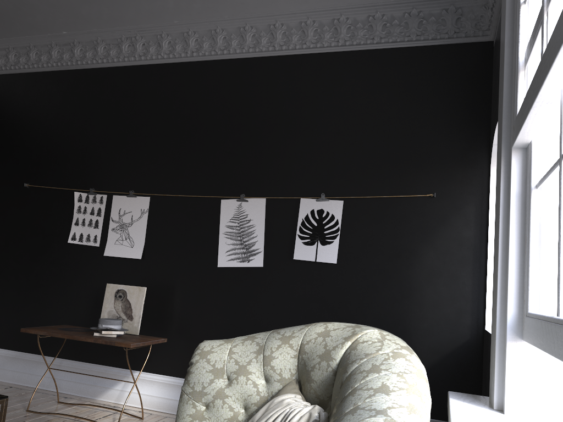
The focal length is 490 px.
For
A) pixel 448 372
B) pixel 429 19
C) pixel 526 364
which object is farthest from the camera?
pixel 429 19

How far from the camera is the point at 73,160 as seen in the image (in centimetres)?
541

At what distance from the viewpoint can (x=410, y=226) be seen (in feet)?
13.7

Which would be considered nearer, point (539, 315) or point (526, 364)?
point (539, 315)

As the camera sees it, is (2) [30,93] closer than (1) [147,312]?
No

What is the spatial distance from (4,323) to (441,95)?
5.10 meters

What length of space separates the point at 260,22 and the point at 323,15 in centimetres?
64

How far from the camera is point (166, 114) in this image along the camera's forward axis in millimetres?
5120

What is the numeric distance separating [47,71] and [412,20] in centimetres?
414

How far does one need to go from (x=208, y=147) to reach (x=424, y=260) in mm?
2358

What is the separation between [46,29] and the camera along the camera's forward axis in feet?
18.1

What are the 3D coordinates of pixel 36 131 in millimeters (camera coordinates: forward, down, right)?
(5637, -1031, -2839)

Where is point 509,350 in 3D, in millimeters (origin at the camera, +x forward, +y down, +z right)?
(1777, 472, 833)

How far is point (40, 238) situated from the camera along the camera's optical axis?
212 inches

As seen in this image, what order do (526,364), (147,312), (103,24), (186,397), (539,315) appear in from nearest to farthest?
(539,315), (526,364), (186,397), (147,312), (103,24)

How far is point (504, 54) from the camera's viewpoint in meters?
1.99

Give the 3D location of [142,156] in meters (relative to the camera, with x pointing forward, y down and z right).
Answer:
(5.14, -0.68, -1.46)

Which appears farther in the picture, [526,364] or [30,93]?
[30,93]

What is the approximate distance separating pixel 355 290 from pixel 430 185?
43.6 inches

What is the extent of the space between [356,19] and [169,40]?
6.52 ft

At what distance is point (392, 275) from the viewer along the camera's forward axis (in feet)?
13.7

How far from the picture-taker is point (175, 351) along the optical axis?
15.4ft

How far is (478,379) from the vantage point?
385 cm
